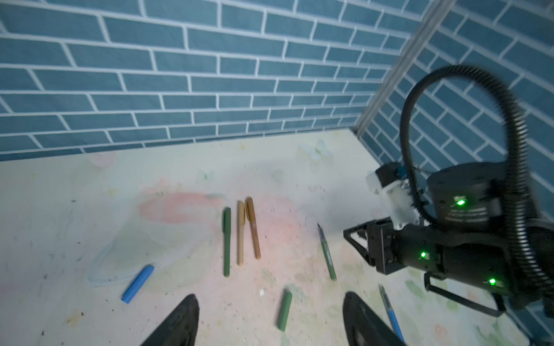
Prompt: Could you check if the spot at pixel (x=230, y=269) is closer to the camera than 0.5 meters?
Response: yes

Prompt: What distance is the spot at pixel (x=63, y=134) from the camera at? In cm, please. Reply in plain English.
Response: The spot at pixel (x=63, y=134) lies at roughly 40.9 centimeters from the camera.

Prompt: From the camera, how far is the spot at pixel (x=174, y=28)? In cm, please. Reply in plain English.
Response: The spot at pixel (x=174, y=28) is at a depth of 35.1 centimeters.

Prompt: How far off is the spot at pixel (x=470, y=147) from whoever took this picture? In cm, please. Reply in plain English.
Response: In camera coordinates, the spot at pixel (x=470, y=147) has a depth of 52.6 centimeters.

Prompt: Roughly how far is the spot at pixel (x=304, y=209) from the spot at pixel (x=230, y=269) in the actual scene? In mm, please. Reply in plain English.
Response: From the spot at pixel (x=304, y=209) to the spot at pixel (x=230, y=269) it is 229 millimeters.

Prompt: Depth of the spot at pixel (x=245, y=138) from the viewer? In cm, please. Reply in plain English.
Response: In camera coordinates, the spot at pixel (x=245, y=138) has a depth of 60.5 centimeters.

